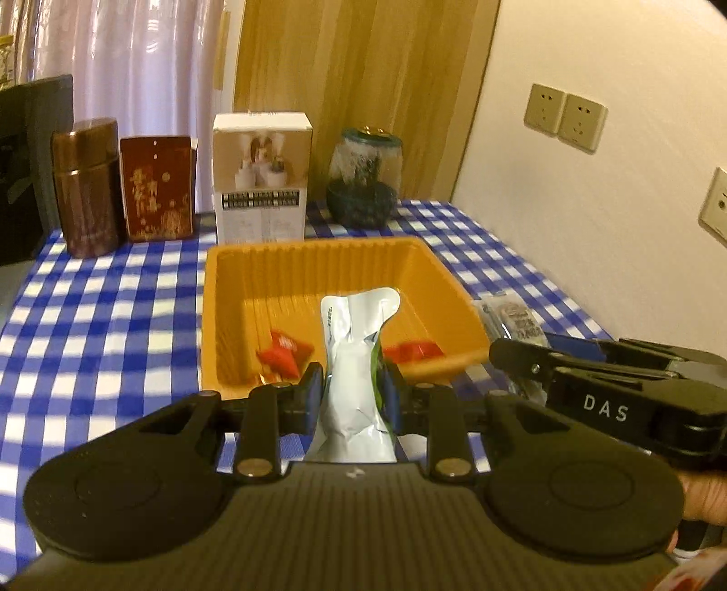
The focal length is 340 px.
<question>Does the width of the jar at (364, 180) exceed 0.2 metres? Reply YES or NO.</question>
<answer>NO</answer>
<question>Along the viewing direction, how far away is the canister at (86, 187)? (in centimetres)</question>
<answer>34 centimetres</answer>
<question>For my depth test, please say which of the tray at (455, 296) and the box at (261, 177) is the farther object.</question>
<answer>the box</answer>
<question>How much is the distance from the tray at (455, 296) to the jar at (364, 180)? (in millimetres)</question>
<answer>258 millimetres</answer>
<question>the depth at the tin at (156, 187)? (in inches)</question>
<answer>16 inches</answer>
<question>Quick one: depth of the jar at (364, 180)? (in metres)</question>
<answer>0.53 metres</answer>
